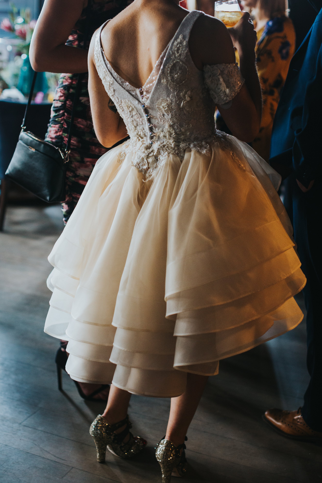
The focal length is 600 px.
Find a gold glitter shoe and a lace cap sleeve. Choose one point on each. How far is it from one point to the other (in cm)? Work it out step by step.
Gold glitter shoe: pixel (115, 439), depth ≈ 196.1 cm
Lace cap sleeve: pixel (223, 82), depth ≈ 161.5 cm
Difference in the image plane ≈ 112.6 cm
Depth difference = 196.1 - 161.5 = 34.6 cm
Straight-line distance = √(difference in the image plane² + depth difference²) = √(112.6² + 34.6²) = 117.8 cm
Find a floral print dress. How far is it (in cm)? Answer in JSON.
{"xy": [272, 73], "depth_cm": 263.3}
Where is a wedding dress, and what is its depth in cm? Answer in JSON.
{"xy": [172, 239], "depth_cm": 163.3}
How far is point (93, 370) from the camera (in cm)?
177.1
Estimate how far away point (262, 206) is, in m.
1.711
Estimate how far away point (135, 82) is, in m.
1.741
